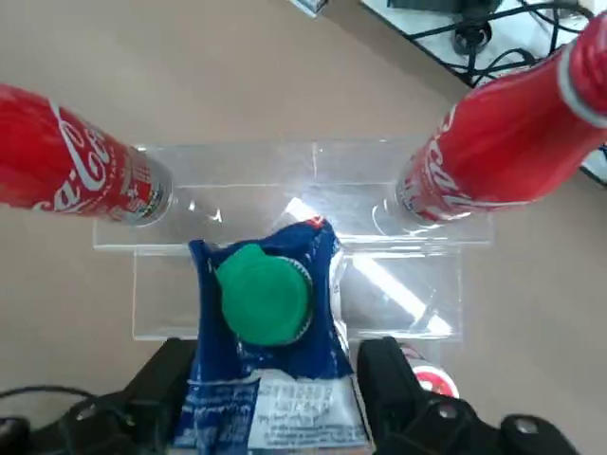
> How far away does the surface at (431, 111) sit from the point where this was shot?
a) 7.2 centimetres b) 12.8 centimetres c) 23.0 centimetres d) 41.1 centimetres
d
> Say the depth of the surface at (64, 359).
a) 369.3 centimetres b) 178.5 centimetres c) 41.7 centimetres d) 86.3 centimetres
c
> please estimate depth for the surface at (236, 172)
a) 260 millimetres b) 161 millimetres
a
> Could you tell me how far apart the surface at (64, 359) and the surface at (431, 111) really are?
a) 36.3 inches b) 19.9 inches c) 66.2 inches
b
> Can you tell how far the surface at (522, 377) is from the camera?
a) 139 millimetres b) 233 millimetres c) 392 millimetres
c
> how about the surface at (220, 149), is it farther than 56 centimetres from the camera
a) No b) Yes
a
